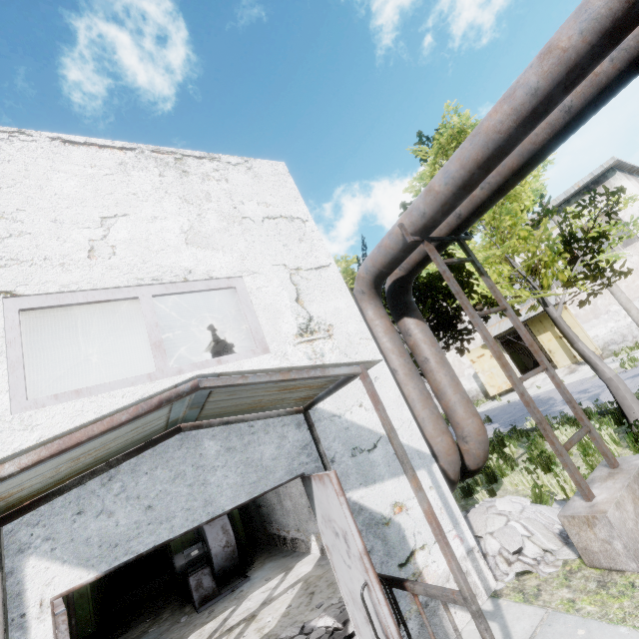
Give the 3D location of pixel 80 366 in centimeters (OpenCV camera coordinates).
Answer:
(-677, 134, 904)

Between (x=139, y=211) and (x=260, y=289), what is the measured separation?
6.81 ft

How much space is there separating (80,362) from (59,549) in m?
7.60

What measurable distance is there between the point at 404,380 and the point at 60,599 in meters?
5.12

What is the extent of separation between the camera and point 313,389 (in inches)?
139

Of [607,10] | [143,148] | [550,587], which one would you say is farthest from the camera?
[143,148]

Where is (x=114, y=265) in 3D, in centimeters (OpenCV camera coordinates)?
(-265, -70, 413)

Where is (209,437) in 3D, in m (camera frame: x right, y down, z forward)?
(-1.25, 1.34, 3.61)

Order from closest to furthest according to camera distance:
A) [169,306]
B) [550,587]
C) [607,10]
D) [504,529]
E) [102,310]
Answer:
[607,10] < [550,587] < [504,529] < [102,310] < [169,306]

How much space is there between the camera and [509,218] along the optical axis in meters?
7.40

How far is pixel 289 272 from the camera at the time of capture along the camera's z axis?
17.6 ft

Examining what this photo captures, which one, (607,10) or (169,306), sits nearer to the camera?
(607,10)

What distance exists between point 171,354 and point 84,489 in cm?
828

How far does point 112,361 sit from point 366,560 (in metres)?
9.56

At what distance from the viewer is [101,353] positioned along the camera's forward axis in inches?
349

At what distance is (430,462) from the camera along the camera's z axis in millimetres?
4703

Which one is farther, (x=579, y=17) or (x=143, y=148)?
(x=143, y=148)

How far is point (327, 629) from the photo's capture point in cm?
459

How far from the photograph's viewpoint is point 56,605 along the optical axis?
7.30 ft

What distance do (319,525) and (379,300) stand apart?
166 inches

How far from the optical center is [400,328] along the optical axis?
23.1ft

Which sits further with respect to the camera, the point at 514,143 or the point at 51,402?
the point at 514,143

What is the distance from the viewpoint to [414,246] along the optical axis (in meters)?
5.52
